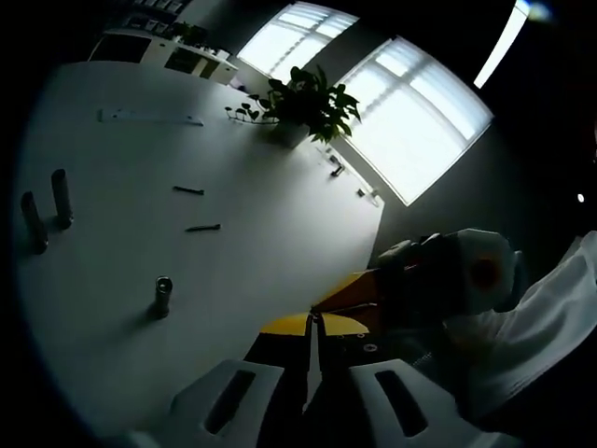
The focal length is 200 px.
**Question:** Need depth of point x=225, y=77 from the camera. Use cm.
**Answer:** 214.5

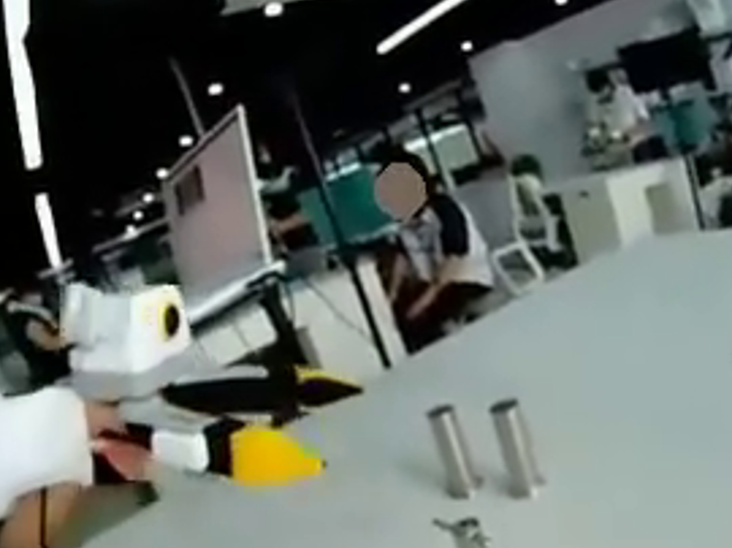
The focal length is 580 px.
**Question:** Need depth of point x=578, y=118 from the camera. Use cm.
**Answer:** 497.8

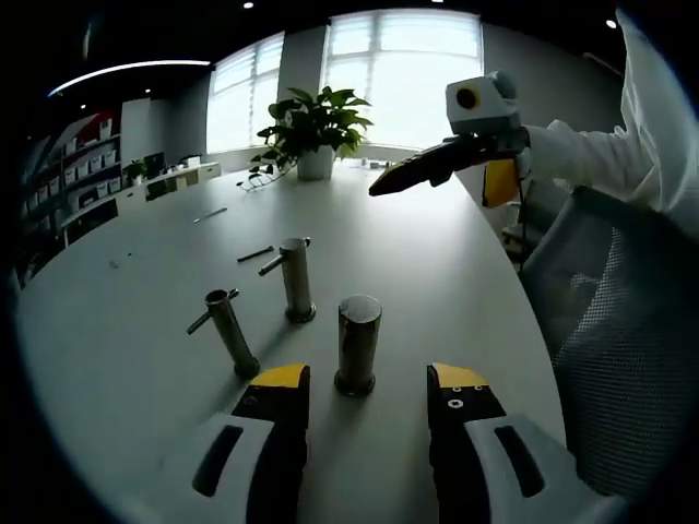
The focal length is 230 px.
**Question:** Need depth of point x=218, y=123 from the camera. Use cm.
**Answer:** 273.4

